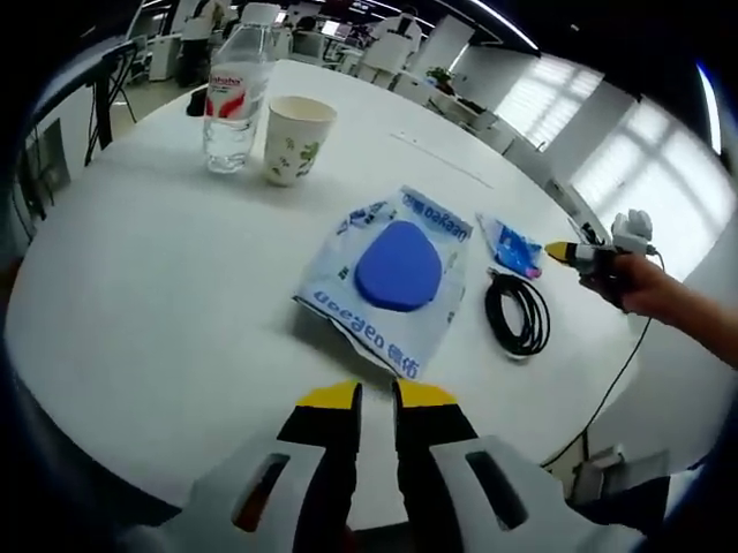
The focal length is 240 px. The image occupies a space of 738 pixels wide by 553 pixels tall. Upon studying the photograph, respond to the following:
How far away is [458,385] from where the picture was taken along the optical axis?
0.617 ft

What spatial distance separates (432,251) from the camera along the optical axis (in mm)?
254

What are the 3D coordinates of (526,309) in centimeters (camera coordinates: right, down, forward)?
(21.2, 4.9, 30.0)

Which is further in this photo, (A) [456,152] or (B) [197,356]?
(A) [456,152]

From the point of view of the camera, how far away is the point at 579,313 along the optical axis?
1.362 feet

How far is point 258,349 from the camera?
140 millimetres

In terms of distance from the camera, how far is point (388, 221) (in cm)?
25.5

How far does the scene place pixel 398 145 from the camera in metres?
0.422

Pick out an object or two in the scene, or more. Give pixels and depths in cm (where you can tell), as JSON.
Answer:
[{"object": "flat wet-wipe pack", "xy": [392, 277], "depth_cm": 21.0}, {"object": "paper cup", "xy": [296, 139], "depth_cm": 18.1}, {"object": "clear water bottle", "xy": [236, 92]}, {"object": "coiled black cable", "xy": [518, 312]}, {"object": "round white desk", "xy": [140, 300]}]

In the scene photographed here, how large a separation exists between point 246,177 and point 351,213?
12.0cm

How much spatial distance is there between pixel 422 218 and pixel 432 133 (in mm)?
480

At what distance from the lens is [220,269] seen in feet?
0.510

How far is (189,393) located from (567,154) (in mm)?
3615

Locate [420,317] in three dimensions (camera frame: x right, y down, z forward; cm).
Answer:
(3.6, 3.6, 20.3)

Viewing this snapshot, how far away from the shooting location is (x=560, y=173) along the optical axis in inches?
87.74

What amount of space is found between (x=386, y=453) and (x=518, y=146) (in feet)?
7.129

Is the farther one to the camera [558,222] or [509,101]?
[509,101]

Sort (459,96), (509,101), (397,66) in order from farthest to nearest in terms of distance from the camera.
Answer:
(509,101) → (459,96) → (397,66)
